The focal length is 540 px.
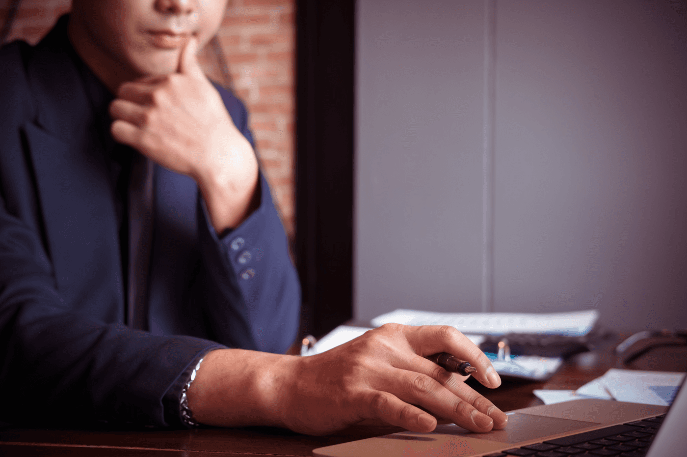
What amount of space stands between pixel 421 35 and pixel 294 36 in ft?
5.42

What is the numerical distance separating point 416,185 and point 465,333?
74 cm

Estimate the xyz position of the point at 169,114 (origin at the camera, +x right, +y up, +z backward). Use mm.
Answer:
(-274, 179, -854)

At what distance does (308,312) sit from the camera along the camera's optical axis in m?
2.72

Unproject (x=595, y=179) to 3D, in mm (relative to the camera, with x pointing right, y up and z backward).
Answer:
(718, 140, -1543)

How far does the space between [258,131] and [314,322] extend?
4.14ft

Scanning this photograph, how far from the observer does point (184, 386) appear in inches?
22.1

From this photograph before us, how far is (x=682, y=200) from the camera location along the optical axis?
1475 mm

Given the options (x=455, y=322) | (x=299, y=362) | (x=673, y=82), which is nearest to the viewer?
(x=299, y=362)

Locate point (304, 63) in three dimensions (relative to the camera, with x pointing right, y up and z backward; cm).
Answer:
(-22, 94, -310)

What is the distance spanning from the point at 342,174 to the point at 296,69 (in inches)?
35.5

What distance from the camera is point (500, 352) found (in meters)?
0.85

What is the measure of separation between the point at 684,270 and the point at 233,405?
4.61 ft

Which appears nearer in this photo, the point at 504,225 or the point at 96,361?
the point at 96,361

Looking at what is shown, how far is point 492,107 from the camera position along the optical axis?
164cm

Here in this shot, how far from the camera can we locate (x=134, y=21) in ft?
2.78

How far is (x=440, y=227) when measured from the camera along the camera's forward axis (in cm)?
169

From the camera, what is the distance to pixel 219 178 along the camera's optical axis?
83cm

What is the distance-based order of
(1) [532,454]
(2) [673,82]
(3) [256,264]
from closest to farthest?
(1) [532,454] → (3) [256,264] → (2) [673,82]

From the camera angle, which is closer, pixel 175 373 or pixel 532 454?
pixel 532 454

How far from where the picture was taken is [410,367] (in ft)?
1.65

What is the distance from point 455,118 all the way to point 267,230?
3.26 ft

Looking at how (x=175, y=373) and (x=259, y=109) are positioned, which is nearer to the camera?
(x=175, y=373)
